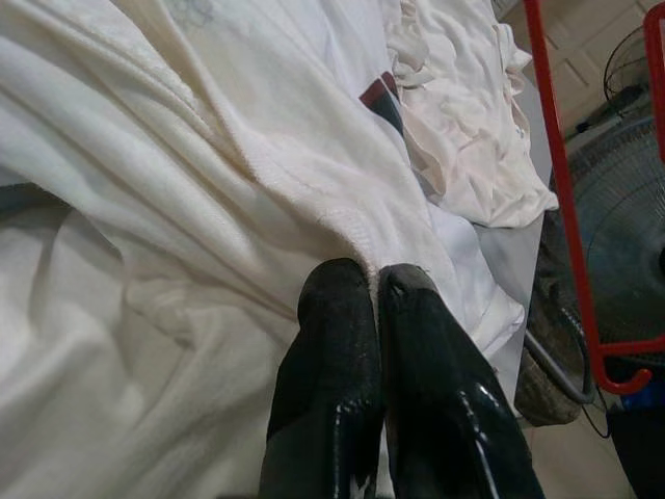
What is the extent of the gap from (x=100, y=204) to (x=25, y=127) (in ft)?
0.082

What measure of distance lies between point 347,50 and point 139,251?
19.8cm

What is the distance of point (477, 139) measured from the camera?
0.397 metres

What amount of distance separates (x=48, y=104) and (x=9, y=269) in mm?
52

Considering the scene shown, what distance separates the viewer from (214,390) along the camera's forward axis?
116 mm

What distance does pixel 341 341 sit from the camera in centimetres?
6.9

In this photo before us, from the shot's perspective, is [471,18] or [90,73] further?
[471,18]

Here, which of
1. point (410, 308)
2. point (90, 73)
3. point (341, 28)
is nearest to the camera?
point (410, 308)

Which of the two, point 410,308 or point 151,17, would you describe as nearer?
point 410,308

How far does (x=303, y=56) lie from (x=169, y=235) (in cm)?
7.1

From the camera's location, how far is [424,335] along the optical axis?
0.069m

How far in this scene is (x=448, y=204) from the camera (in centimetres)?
31.0

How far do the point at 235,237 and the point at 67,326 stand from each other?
61 mm

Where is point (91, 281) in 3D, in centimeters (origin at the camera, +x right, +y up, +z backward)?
(-7.6, -0.8, -13.0)

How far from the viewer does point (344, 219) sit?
0.103m

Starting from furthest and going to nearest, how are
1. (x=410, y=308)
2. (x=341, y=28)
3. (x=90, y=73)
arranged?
(x=341, y=28) > (x=90, y=73) > (x=410, y=308)

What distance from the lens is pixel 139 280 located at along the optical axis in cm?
13.1

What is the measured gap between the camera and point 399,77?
325 millimetres

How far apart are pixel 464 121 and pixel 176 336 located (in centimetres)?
36.0

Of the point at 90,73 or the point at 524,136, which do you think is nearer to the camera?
the point at 90,73

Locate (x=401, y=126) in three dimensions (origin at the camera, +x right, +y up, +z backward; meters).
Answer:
(0.044, 0.087, -0.280)

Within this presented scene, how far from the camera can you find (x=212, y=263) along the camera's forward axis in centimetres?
11.6

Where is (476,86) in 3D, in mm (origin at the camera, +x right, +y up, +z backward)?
(160, 192, -472)
